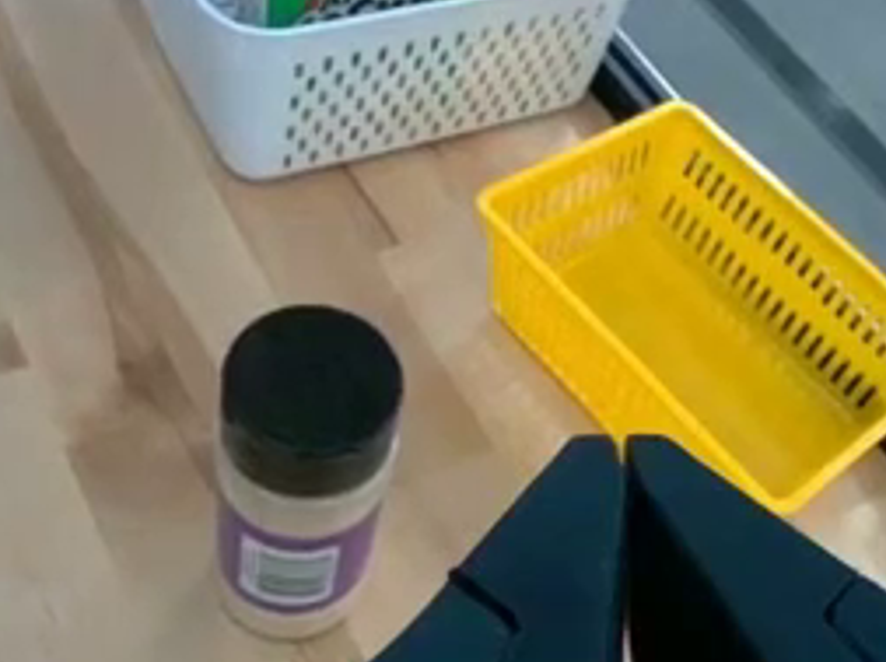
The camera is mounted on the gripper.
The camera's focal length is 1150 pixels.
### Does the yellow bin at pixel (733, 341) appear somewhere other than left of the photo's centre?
yes

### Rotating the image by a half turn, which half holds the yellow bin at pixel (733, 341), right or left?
left

